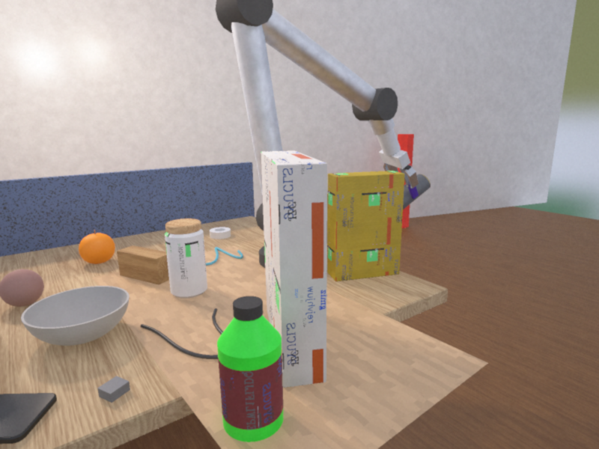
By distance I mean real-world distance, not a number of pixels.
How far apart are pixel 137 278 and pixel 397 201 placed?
0.56 m

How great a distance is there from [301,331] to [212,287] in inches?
14.07

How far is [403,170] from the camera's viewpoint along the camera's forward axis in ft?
3.43

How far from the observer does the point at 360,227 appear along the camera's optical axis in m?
0.78

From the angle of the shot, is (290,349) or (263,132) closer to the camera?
(290,349)

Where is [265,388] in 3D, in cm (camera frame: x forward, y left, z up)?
(38.6, 3.4, -16.2)

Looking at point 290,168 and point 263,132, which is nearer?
point 290,168

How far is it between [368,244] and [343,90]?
363 millimetres

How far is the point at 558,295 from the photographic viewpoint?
7.485ft

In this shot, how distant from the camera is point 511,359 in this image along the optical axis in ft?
5.51

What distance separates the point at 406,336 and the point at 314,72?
0.57m

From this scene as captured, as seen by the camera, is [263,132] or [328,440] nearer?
[328,440]

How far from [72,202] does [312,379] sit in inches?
34.64

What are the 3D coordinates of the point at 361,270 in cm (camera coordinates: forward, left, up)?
(80.2, -12.7, -9.5)

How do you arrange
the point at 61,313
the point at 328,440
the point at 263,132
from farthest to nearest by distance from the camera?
the point at 263,132 → the point at 61,313 → the point at 328,440

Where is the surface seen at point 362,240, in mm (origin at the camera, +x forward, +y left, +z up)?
(787, -128, -32)

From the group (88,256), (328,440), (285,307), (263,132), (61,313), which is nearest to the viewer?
(328,440)

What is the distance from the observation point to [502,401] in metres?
1.43

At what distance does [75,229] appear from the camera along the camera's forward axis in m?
1.06

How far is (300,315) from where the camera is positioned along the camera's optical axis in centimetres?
45.6

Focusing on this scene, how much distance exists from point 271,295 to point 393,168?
67.9 cm

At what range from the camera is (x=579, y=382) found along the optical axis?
152.9cm

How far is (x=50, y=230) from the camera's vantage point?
3.378 feet
